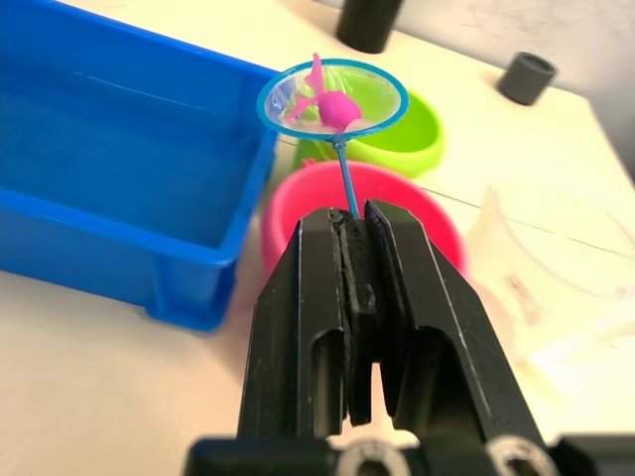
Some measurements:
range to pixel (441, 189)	390 millimetres
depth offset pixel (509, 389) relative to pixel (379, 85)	-131 millimetres
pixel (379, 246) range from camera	72 millimetres
